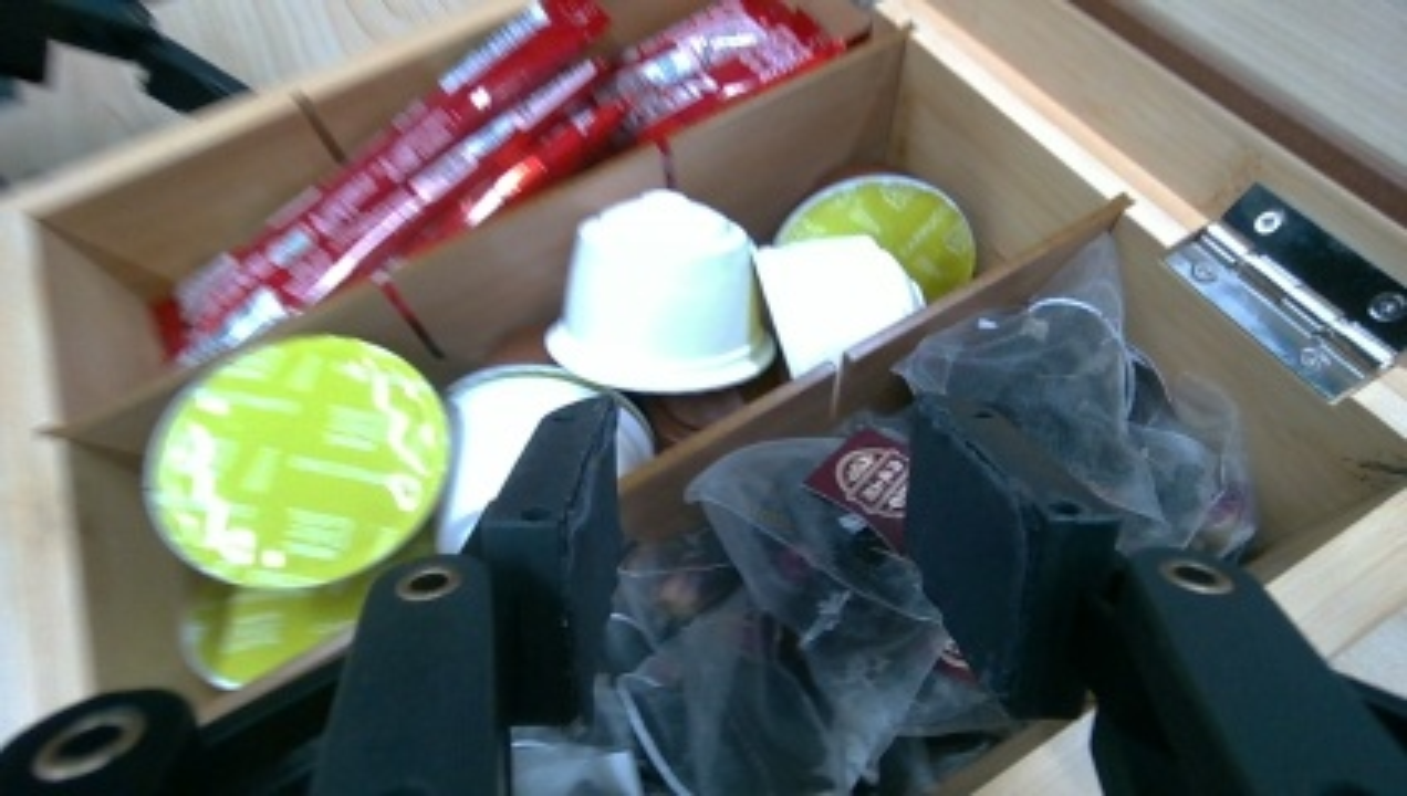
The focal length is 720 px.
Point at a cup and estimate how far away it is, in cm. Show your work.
Pixel: (658, 333)
Opposite edges: (573, 269), (761, 324)
Span in pixels = √((761 - 573)² + (324 - 269)²) = 196 px
True span ≈ 4.2 cm
Distance = focal length × true span / span in pixels = 720 × 4.2 / 196 = 15.4 cm
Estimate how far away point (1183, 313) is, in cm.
14.1
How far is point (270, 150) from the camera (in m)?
0.188
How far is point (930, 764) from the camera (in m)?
0.127
